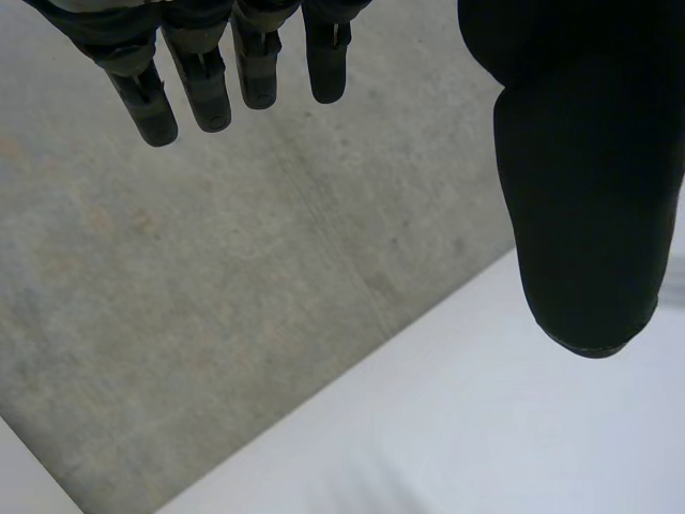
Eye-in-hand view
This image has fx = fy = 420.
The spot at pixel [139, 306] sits 661 mm from the camera.
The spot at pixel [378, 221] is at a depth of 772 mm.
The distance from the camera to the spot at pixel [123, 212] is 649 mm.
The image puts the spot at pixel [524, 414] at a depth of 445 mm.
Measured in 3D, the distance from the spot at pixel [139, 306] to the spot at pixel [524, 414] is 566 mm.
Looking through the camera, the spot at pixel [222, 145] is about 686 mm away.
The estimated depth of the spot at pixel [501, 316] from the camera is 645 mm.
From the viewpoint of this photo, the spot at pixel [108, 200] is 641 mm away.
